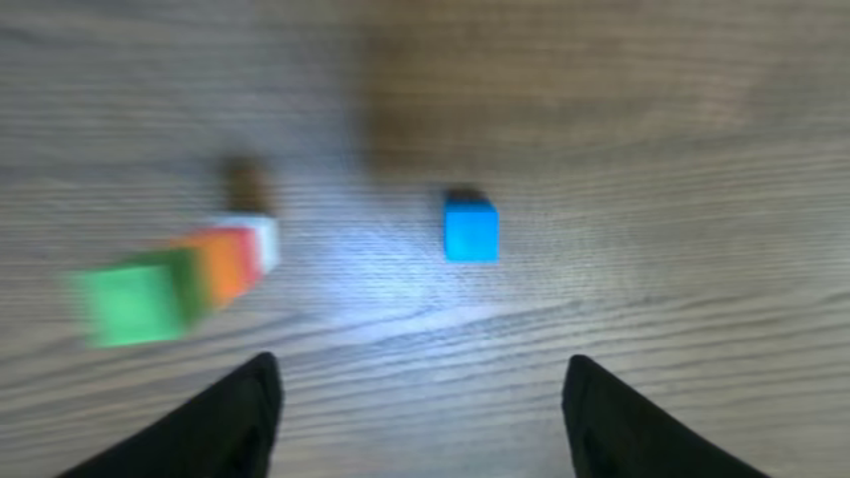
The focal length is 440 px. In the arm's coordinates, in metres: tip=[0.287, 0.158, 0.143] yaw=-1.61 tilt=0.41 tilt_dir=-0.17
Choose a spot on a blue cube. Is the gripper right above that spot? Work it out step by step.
Blue cube: pixel (470, 214)
Where the gripper would land: (432, 240)
Error right in the picture ~ 0.021 m
Error up in the picture ~ 0.019 m
Picture right, in the arm's axes = (cos(yaw), sin(yaw)) = (cos(-1.61), sin(-1.61)) = (-0.039, -0.999)
Picture up, in the arm's axes = (-sin(yaw), cos(yaw)) = (0.999, -0.039)
Move = error right * picture right + error up * picture up = 0.021 * (-0.039, -0.999) + 0.019 * (0.999, -0.039) = (0.018, -0.022) m
Target = tip + move = (0.287, 0.158) + (0.018, -0.022) = (0.305, 0.136) m
Length of the move = sqrt(0.018**2 + (-0.022)**2) = 0.028 m
Lined up (within 0.02 m)? 0.028 >= 0.02, so no
